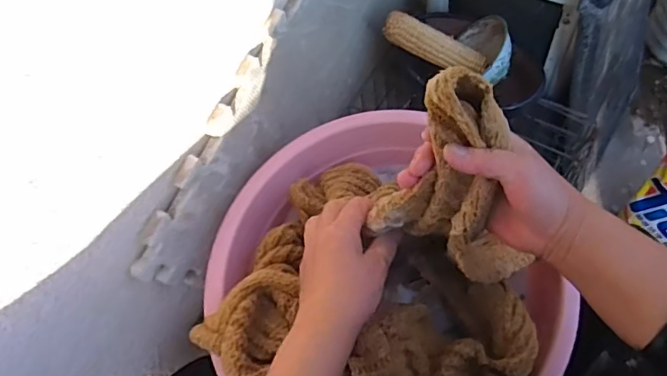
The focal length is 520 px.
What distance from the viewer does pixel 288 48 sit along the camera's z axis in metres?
0.60

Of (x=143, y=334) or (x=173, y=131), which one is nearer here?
(x=173, y=131)

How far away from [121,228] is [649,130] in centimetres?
110.8

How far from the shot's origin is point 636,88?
112.3cm

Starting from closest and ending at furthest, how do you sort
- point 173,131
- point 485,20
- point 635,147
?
point 173,131 < point 485,20 < point 635,147

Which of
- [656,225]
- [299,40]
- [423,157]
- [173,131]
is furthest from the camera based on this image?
[656,225]

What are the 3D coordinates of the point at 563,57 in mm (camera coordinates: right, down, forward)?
(343, -194, 725)

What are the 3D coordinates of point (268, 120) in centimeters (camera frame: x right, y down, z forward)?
(-7.3, -8.0, 62.2)

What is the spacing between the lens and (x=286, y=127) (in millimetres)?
674

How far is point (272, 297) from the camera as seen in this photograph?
0.49 metres

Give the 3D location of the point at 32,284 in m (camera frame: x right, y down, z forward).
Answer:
(-0.227, 0.071, 0.452)

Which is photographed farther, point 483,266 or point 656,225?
point 656,225

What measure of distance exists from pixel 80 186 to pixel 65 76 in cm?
9.6

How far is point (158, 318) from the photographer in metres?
0.64

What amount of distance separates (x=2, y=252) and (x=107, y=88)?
0.14 metres

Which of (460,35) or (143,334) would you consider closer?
(143,334)

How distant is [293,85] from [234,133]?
10.9cm

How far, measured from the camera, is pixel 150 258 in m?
0.55

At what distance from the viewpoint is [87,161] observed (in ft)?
1.46

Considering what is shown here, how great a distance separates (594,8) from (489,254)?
37.0 cm

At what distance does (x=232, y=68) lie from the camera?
543 millimetres

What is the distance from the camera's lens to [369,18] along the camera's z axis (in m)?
0.76

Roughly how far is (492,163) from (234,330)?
255 mm
